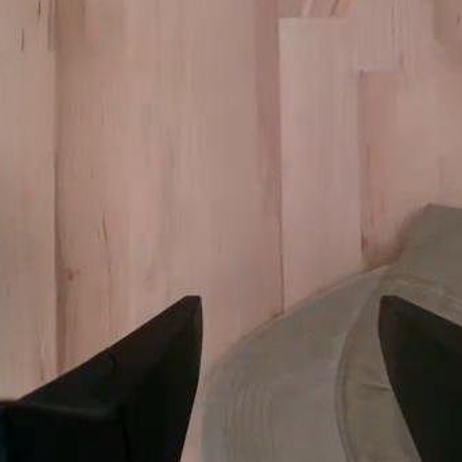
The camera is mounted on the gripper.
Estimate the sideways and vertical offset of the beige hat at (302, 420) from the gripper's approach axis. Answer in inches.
Move 0.5 inches right and 4.1 inches down.
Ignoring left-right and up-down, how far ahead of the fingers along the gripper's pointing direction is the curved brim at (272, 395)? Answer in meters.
The curved brim at (272, 395) is 0.094 meters ahead.
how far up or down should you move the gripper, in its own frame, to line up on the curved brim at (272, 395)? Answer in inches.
It's 4.0 inches down.
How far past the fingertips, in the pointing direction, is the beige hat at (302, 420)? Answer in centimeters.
The beige hat at (302, 420) is 8.0 centimeters ahead.
